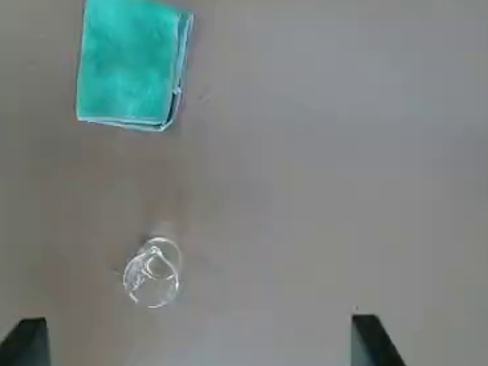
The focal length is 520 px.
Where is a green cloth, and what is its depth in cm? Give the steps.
Location: (133, 60)
Edges: (80, 52), (186, 67)
Size in the image = √((186 - 80)² + (67 - 52)²) = 107 px
Actual size ≈ 12.0 cm
Distance = focal length · actual size / size in the image = 520 · 12.0 / 107 = 58.3 cm
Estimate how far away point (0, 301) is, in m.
0.627
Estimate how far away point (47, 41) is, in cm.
59.0
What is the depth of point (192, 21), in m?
0.585
